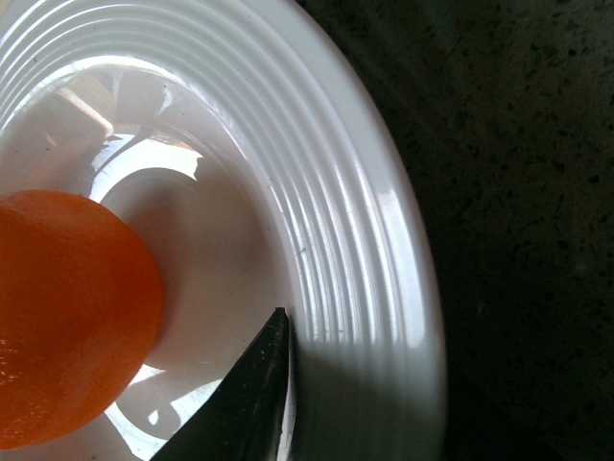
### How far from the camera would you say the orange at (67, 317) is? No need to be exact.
Approximately 93 mm.

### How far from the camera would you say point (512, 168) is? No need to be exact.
Approximately 89 mm.

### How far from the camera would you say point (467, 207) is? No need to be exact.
Approximately 93 mm.

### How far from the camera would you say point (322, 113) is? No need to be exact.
Approximately 73 mm.

